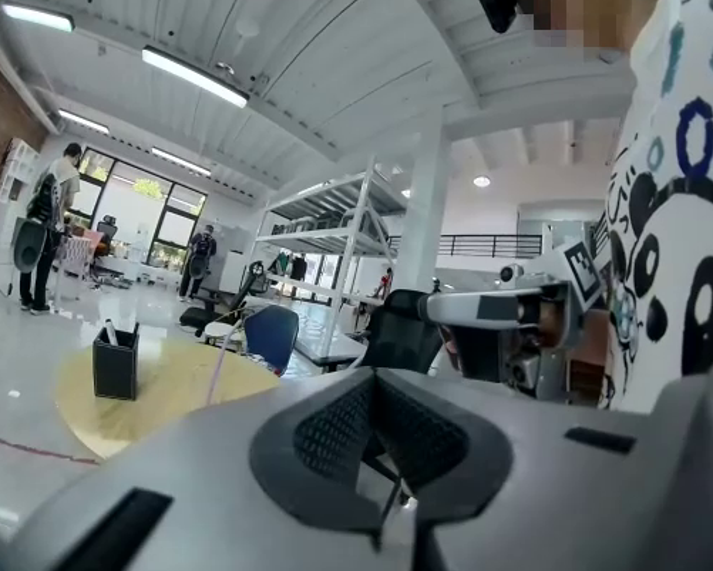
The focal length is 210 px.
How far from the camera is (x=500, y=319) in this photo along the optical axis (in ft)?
0.492

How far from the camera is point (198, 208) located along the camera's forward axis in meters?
4.623

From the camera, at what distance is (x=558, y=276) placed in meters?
0.153

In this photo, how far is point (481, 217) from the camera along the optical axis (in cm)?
679.9

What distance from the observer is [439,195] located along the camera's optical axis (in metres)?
1.608

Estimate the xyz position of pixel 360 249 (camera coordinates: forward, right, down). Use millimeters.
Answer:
(2018, 39, -338)

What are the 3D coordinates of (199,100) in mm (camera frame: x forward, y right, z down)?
(1922, -2162, -2394)

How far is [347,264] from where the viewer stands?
137.3cm

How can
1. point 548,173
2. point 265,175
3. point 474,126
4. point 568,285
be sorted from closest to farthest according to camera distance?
point 568,285 → point 474,126 → point 265,175 → point 548,173

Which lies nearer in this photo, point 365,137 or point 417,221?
point 417,221

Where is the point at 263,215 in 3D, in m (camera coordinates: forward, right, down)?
(2.806, -1.308, -0.956)

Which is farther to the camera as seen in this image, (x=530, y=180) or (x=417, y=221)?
(x=530, y=180)

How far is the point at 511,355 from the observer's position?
0.590ft

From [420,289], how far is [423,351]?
481 mm

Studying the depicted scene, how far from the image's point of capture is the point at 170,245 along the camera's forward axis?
14.346 feet

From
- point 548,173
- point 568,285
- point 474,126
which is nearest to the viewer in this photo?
point 568,285

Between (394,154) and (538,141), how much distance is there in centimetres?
604.9

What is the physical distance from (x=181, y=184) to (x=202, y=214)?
38.88 inches

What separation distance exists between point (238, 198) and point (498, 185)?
28.090 ft

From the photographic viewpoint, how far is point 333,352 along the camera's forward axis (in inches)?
58.52

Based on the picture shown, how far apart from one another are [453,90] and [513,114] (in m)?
0.586

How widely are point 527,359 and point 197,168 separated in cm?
504.3

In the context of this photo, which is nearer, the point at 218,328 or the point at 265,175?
the point at 218,328
